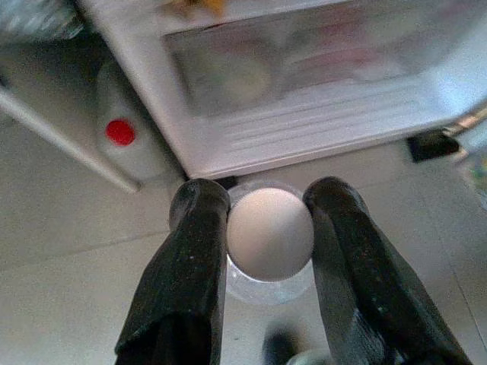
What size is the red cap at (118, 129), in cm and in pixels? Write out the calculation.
True span ~ 4.2 cm
Edge pixels: (111, 122), (131, 142)
Span in the image = sqrt((131 - 111)**2 + (142 - 122)**2) = 28 px
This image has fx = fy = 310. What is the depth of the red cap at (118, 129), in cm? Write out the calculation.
Depth = focal length * true span / span in the image = 310 * 4.2 / 28 = 46.5 cm
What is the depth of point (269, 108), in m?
0.647
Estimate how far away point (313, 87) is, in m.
0.643
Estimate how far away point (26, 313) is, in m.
0.651
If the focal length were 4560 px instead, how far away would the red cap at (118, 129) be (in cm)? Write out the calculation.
Depth = focal length * true span / span in the image = 4560 * 4.2 / 28 = 684.0 cm
